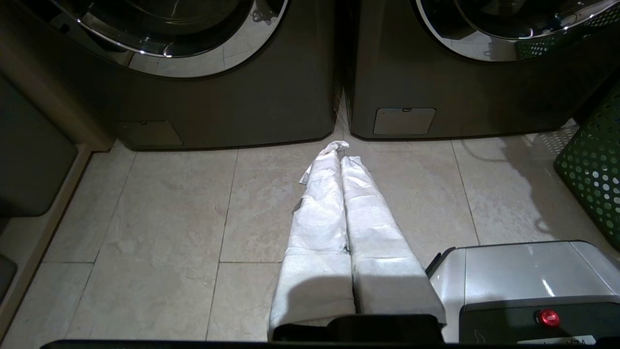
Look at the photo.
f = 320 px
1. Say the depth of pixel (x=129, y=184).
It's 97.2 centimeters away.
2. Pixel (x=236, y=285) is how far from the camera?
Roughly 79.1 centimeters from the viewpoint.
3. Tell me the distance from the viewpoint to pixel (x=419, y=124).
I'd estimate 92.5 centimeters.
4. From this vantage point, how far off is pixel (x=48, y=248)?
Around 87.4 centimeters.
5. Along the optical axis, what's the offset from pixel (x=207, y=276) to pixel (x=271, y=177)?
The gap is 15.0 centimeters.
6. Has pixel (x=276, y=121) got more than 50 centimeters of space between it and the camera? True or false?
true
